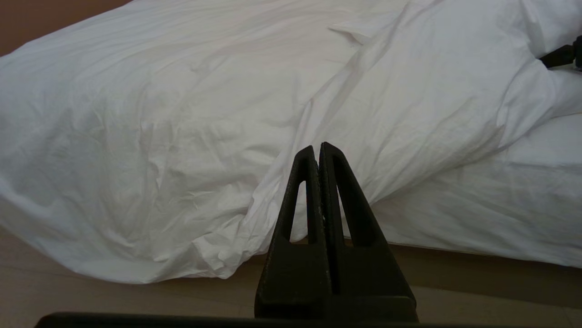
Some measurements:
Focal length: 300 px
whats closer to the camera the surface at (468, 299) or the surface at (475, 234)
The surface at (475, 234)

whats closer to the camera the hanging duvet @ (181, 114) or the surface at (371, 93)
The surface at (371, 93)

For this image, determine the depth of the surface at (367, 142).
Approx. 41.9 cm

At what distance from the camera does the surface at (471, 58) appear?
Approx. 43.8 cm

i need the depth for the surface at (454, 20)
Approx. 46.7 cm

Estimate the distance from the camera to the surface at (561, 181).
Approx. 46.6 cm

